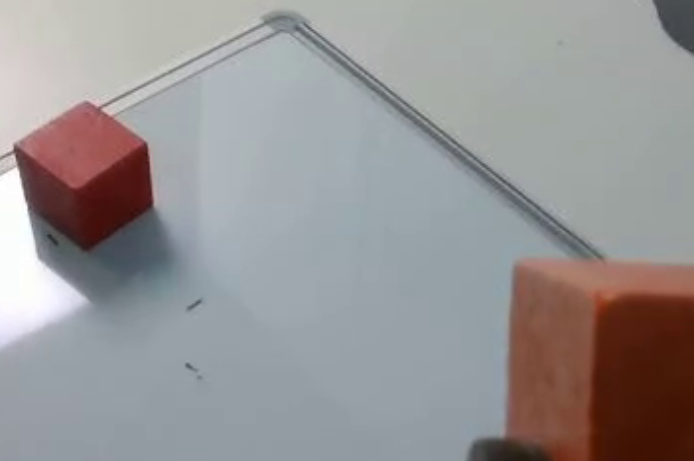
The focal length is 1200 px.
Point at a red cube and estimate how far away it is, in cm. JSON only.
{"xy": [83, 166], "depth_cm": 61.8}
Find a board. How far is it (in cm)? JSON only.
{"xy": [192, 428], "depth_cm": 58.0}
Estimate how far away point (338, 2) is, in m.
0.813
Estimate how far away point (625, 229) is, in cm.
69.7
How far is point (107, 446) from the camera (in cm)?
57.0
